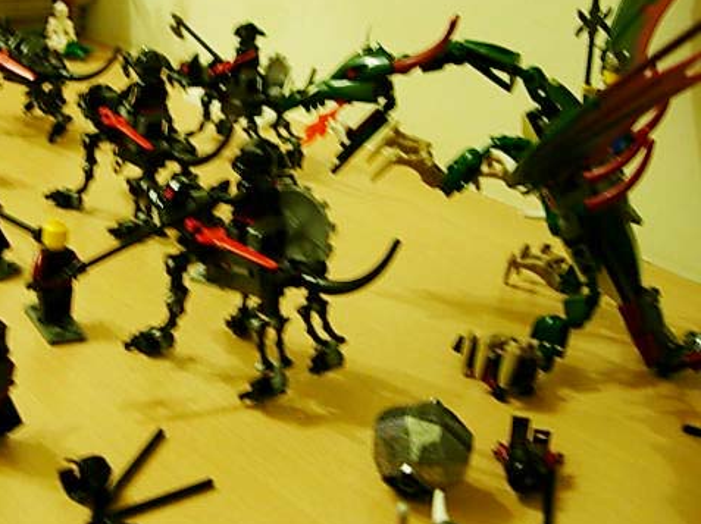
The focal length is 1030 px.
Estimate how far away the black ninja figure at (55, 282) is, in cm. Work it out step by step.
Edges: (49, 221), (57, 345)
True size ≈ 5.1 cm
Size in the image = sqrt((57 - 49)^2 + (345 - 221)^2) = 124 px
Depth = focal length * true size / size in the image = 1030 * 5.1 / 124 = 42.4 cm
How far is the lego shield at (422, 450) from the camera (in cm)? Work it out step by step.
Edges: (424, 400), (423, 501)
True size ≈ 3.3 cm
Size in the image = sqrt((424 - 423)^2 + (501 - 400)^2) = 101 px
Depth = focal length * true size / size in the image = 1030 * 3.3 / 101 = 33.7 cm
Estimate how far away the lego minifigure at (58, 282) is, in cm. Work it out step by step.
Edges: (49, 221), (56, 345)
True size ≈ 5.1 cm
Size in the image = sqrt((56 - 49)^2 + (345 - 221)^2) = 124 px
Depth = focal length * true size / size in the image = 1030 * 5.1 / 124 = 42.4 cm
